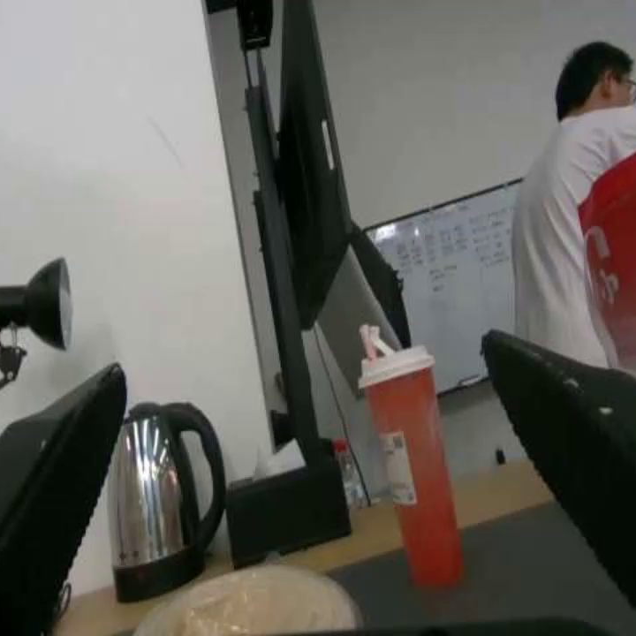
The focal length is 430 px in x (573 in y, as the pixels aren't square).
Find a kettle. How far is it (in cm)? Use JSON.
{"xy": [161, 537], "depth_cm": 72.5}
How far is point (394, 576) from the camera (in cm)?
51.1
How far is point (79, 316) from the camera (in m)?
0.892
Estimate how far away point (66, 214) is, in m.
0.904
